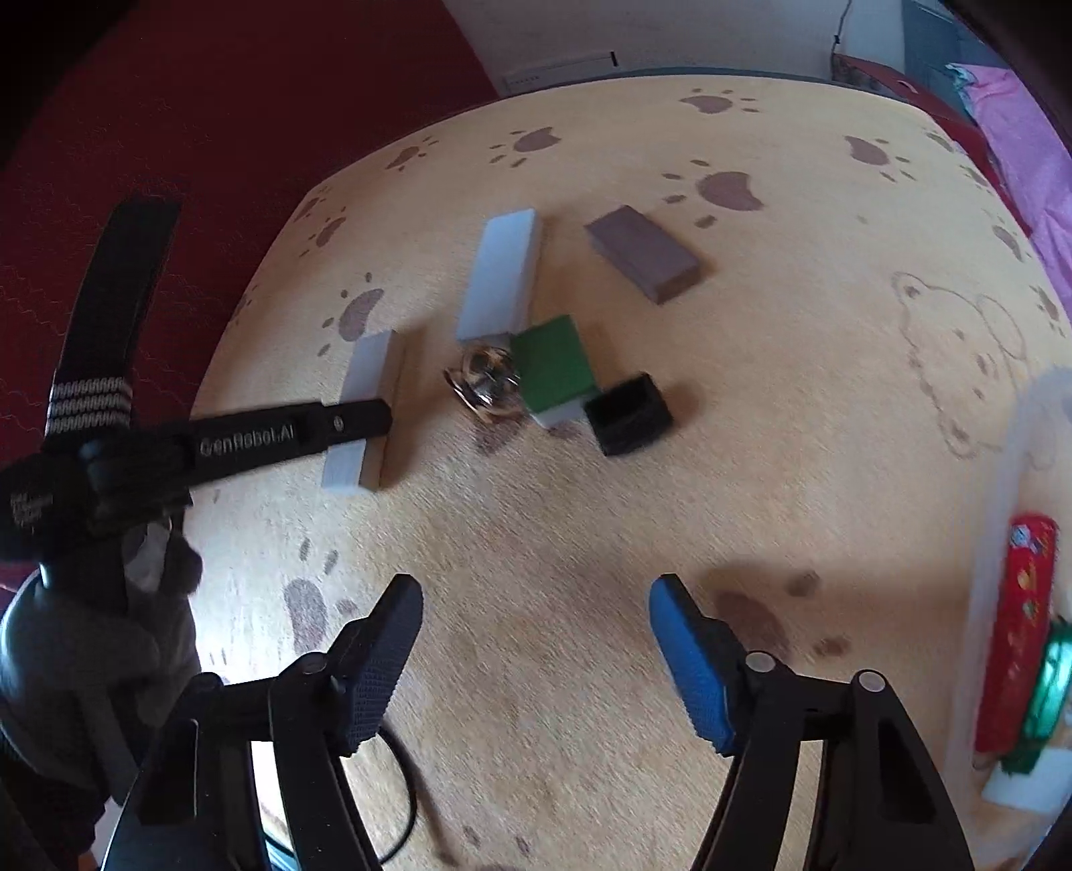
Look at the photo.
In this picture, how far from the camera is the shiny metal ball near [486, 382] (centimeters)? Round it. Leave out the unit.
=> 17
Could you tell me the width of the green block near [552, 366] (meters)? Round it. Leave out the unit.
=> 0.03
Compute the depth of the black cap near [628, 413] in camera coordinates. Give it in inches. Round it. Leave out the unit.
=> 5
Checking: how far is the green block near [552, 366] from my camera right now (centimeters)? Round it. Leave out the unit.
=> 16
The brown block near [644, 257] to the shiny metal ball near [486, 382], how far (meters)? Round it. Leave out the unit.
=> 0.09
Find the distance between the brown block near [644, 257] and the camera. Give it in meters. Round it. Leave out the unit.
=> 0.16
